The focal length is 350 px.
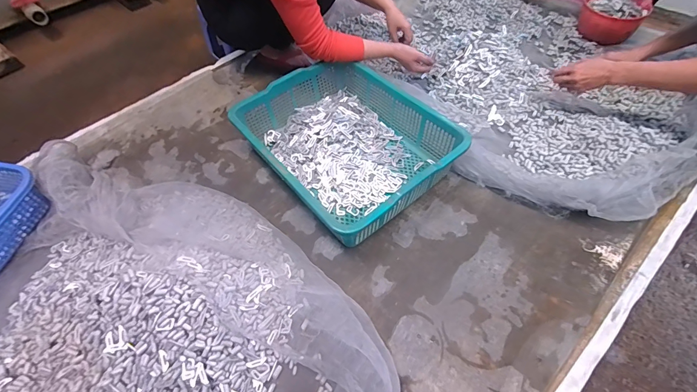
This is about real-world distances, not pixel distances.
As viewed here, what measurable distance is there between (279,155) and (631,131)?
0.869 m

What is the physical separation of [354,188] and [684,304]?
775 mm

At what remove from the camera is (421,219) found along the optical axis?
78.2cm

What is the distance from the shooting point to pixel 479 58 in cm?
98.7

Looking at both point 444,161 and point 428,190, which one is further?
point 428,190

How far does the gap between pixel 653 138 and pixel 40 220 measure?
57.66 inches

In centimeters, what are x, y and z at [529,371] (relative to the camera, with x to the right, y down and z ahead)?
(30.8, 29.8, 58.9)

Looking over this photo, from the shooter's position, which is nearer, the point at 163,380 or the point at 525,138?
the point at 163,380

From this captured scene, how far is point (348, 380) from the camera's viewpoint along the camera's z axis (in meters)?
0.543

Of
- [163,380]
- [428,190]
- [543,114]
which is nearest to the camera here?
[163,380]

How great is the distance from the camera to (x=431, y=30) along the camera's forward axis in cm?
125.3

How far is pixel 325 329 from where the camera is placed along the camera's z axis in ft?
1.884

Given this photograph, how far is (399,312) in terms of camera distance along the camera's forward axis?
666 mm

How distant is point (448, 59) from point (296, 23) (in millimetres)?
482

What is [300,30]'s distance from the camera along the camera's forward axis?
0.852m

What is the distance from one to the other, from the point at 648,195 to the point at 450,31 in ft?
2.674

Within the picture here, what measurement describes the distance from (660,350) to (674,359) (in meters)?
0.027

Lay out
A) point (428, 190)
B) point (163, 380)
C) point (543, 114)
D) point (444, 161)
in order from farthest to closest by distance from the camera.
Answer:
point (543, 114)
point (428, 190)
point (444, 161)
point (163, 380)

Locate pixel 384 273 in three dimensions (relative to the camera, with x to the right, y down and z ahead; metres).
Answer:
(0.074, 0.159, 0.712)

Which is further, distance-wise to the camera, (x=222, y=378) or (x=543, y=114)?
(x=543, y=114)

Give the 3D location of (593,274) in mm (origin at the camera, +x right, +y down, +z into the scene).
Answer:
(484, 155, 683)

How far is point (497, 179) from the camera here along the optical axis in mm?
785

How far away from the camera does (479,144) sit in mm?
888
